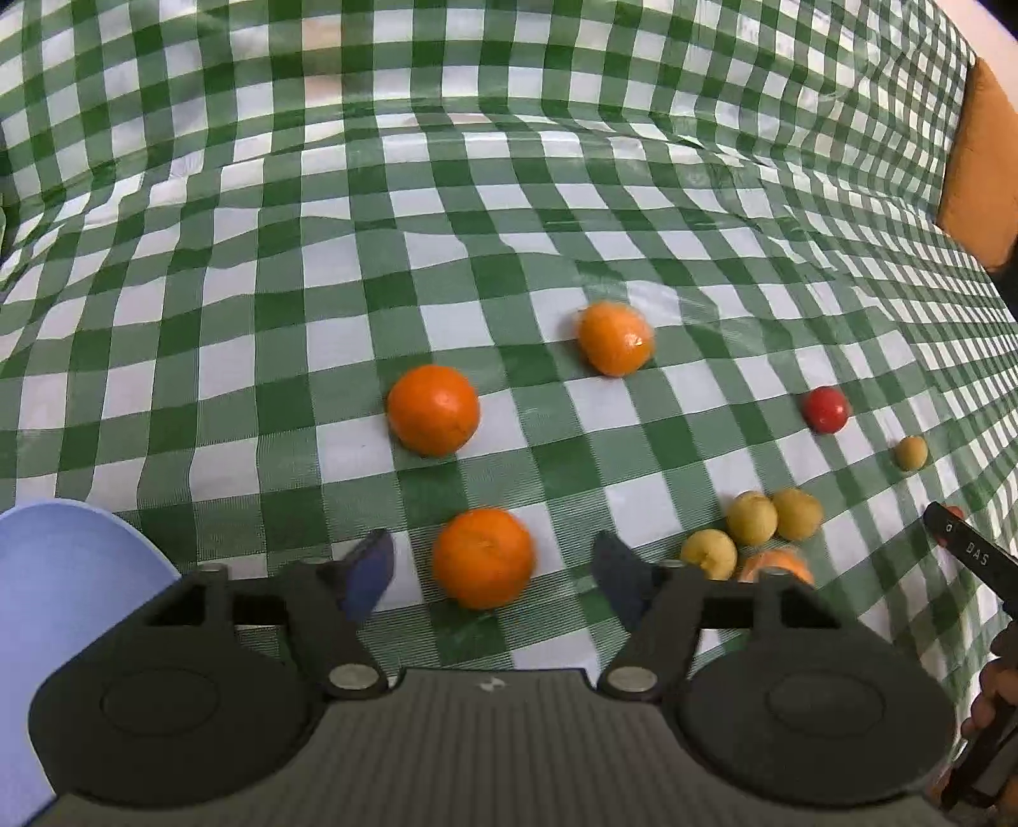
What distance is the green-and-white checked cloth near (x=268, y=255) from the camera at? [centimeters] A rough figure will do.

Somewhere near 24 centimeters.

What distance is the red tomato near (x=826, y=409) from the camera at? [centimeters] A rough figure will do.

Somewhere near 23 centimeters.

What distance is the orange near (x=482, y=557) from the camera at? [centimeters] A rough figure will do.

Somewhere near 16 centimeters.

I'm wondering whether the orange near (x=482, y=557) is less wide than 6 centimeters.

yes

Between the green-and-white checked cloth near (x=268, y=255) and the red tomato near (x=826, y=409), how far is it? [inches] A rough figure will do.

They're about 14 inches apart.

